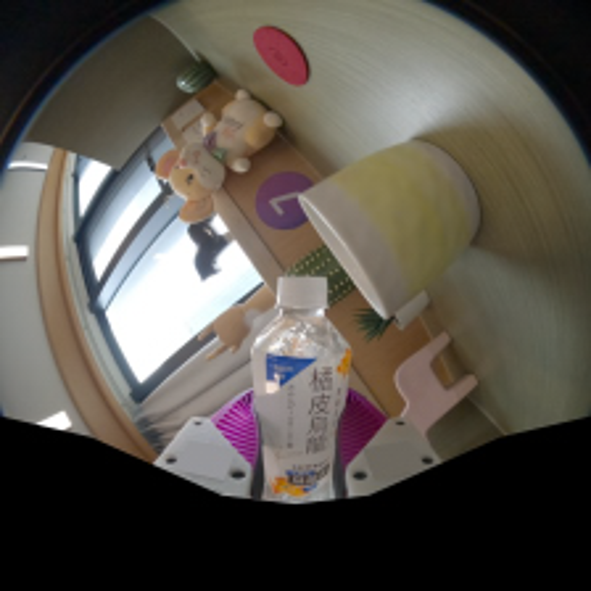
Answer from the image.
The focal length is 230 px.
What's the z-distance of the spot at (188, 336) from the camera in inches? 44.8 inches.
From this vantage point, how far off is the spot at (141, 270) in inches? 48.8 inches.
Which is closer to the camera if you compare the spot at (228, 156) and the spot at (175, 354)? The spot at (228, 156).
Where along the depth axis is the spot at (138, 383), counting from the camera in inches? 44.9 inches.
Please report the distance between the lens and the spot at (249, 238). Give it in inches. 16.4 inches.
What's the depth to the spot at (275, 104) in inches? 10.2 inches.
